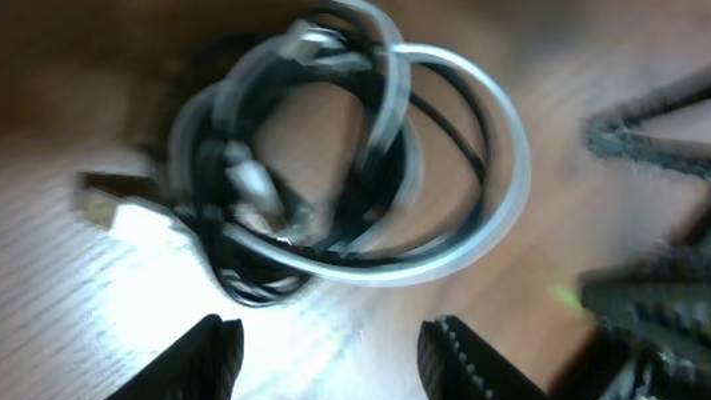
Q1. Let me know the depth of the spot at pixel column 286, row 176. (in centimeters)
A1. 17.2 cm

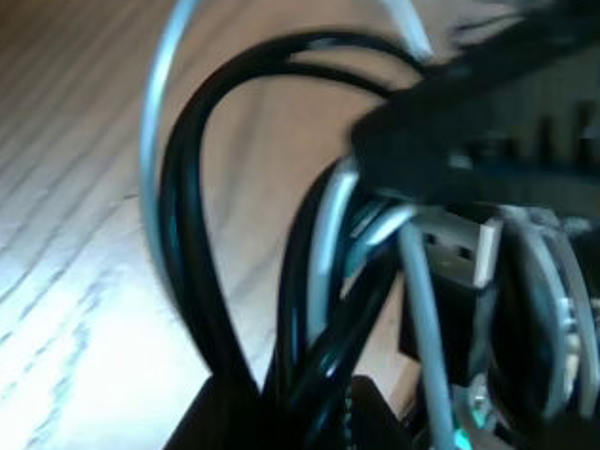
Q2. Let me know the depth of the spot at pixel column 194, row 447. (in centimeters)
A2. 7.2 cm

